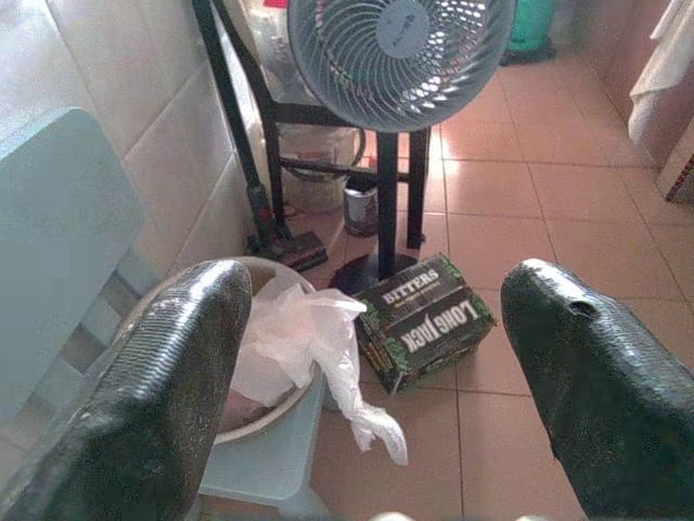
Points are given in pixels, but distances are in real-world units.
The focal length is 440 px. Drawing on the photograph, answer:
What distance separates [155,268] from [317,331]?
0.391 meters

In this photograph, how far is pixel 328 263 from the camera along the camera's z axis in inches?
44.64

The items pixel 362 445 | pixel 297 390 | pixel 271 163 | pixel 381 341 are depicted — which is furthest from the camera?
pixel 271 163

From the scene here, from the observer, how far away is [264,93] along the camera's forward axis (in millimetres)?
942

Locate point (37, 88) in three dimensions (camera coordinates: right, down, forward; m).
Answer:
(-0.364, -0.197, 0.512)

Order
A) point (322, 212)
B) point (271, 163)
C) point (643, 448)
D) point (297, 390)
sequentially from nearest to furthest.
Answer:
point (643, 448), point (297, 390), point (271, 163), point (322, 212)

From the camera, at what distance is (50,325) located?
1.667 ft

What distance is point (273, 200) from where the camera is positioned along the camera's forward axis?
1.153 m

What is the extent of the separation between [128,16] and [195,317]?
2.478ft

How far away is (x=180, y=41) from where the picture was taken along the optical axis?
2.606ft

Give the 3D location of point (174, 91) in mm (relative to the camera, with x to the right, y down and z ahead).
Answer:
(-316, -299, 790)

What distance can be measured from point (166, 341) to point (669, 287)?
1.244 meters

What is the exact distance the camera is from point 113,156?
0.591 m

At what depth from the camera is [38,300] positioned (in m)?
0.489

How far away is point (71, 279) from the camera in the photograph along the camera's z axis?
531 mm

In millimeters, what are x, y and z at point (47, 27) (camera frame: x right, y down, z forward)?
(-357, -271, 519)

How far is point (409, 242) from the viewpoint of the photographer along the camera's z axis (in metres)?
1.126

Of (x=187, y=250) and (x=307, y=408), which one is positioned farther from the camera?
(x=187, y=250)

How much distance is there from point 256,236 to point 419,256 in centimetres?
43.0

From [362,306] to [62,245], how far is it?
0.359 meters

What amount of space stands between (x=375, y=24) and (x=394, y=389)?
25.28 inches

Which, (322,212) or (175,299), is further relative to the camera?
(322,212)

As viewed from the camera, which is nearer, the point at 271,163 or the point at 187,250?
the point at 187,250
